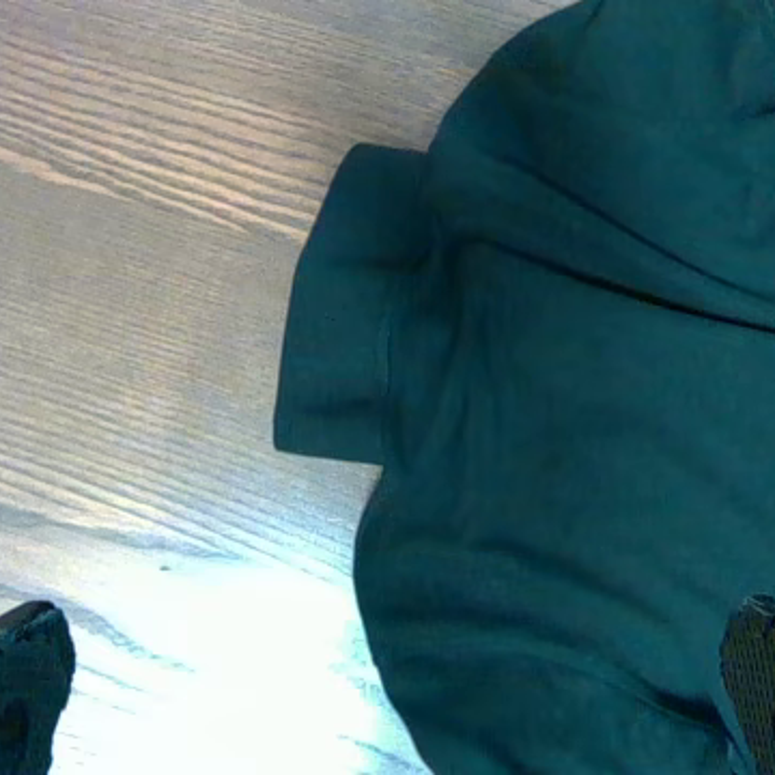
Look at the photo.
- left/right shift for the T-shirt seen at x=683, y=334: right: 16.8 cm
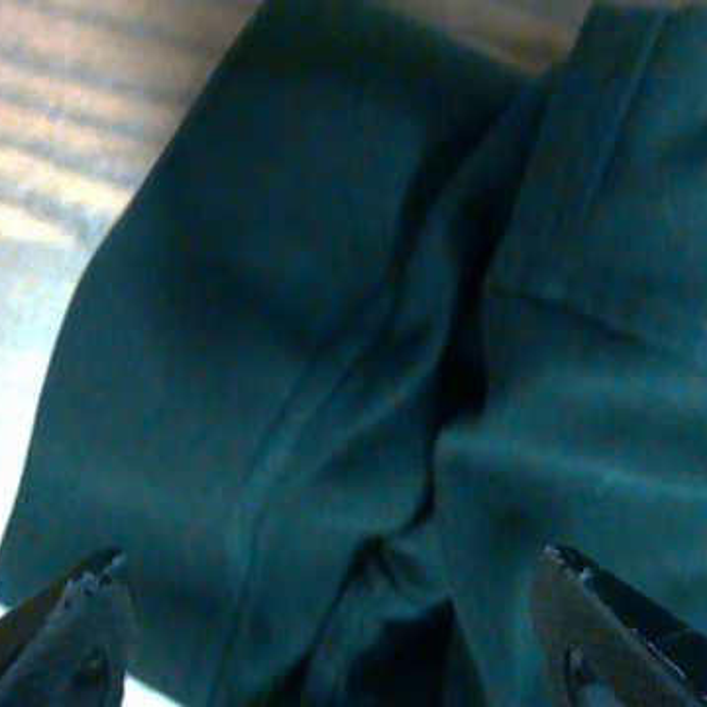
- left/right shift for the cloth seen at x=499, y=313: right: 3.9 cm
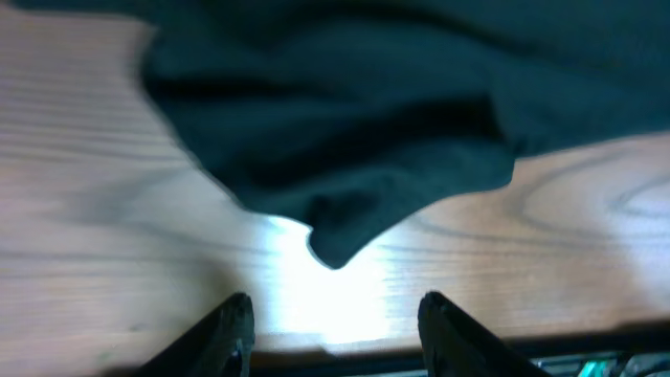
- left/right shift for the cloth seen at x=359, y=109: right: 1.5 cm
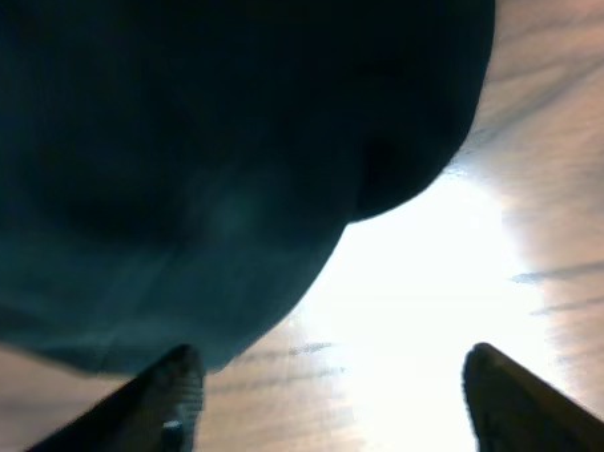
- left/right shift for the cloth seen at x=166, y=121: left: 5.2 cm
